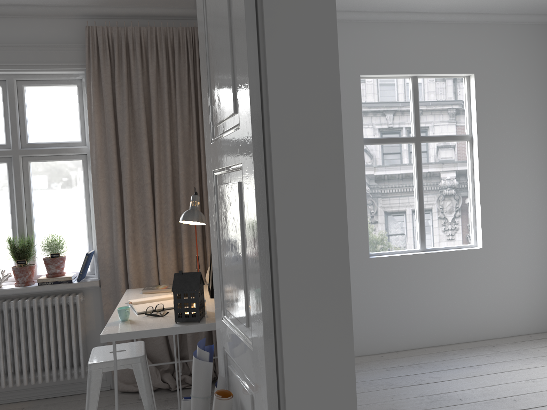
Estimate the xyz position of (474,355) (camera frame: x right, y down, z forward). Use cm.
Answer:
(160, 121, 377)

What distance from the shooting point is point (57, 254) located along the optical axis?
3385mm

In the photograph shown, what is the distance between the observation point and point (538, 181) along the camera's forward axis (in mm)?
4193

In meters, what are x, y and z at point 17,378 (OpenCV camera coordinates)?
(-1.77, 1.21, 3.28)

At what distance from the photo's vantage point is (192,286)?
231 centimetres

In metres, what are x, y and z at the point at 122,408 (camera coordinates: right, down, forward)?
(-1.01, 1.37, 3.17)

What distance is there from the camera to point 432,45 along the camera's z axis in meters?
3.98

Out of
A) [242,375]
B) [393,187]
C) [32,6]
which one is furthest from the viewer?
[393,187]

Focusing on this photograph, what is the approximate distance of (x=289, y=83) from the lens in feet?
4.64

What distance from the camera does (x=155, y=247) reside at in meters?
3.43

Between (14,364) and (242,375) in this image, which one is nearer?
(242,375)

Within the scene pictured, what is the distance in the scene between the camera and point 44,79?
11.4 feet

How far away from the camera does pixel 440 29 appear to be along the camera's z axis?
3.99m

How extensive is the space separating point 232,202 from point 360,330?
2616 millimetres

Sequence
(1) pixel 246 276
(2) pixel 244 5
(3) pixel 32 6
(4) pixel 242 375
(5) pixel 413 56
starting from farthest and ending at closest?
1. (5) pixel 413 56
2. (3) pixel 32 6
3. (4) pixel 242 375
4. (1) pixel 246 276
5. (2) pixel 244 5

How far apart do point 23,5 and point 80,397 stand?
9.16 ft

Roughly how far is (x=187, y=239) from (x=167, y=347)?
0.80 meters

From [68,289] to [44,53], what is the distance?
1.70 meters

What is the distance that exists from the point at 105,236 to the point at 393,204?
202 inches

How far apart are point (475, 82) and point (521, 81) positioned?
1.45 feet

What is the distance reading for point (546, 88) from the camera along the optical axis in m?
4.20

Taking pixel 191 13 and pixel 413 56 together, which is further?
pixel 413 56
